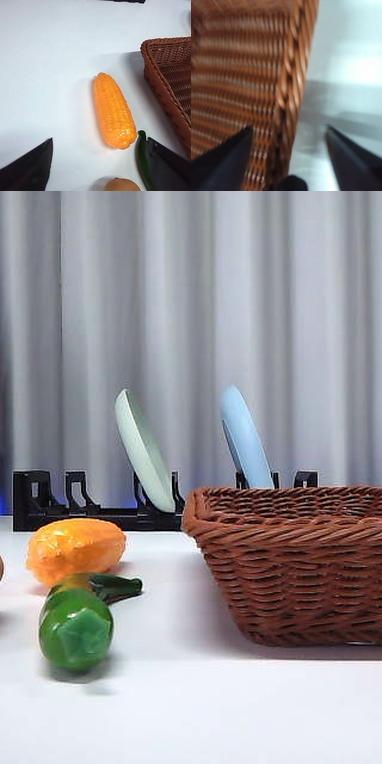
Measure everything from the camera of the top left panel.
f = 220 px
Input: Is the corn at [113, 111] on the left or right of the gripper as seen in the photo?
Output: right
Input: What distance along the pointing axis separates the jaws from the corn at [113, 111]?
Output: 7.0 inches
